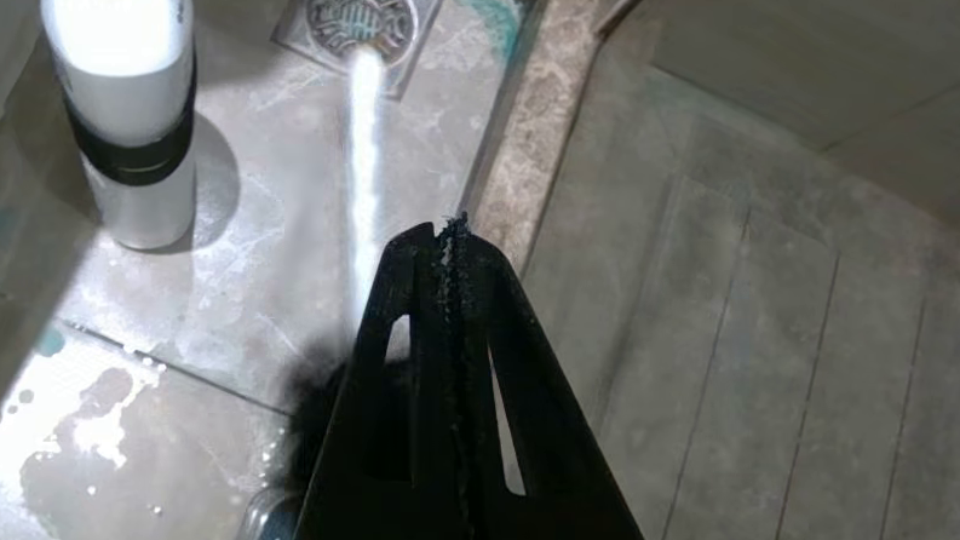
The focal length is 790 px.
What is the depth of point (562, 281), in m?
0.510
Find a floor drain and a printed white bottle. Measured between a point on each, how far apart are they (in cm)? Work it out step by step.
Floor drain: pixel (364, 3), depth ≈ 58.7 cm
Printed white bottle: pixel (116, 6), depth ≈ 28.3 cm
Gap across the image ≈ 14.5 cm
Depth gap = 58.7 - 28.3 = 30.4 cm
Straight-line distance = √(gap across the image² + depth gap²) = √(14.5² + 30.4²) = 33.7 cm
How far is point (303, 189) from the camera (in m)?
0.541
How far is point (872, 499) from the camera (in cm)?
55.6
